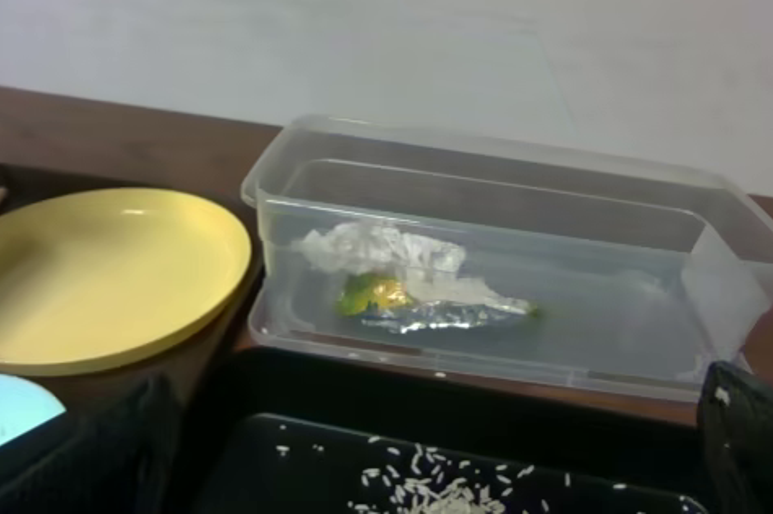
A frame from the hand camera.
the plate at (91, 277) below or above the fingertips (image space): above
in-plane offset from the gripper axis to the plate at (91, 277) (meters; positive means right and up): -0.226, -0.109
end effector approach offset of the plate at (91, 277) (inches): 9.0
